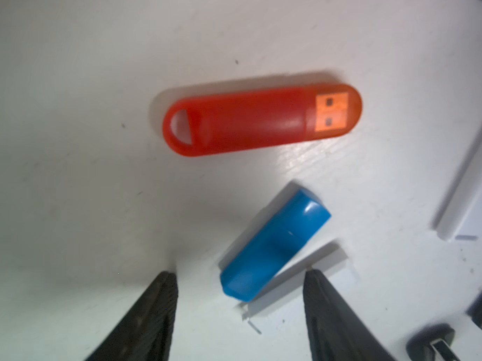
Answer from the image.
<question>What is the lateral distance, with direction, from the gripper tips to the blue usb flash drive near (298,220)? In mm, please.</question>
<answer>I'd say 21 mm to the right.</answer>
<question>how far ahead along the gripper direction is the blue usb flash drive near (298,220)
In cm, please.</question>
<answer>Roughly 0.7 cm ahead of the tips.</answer>
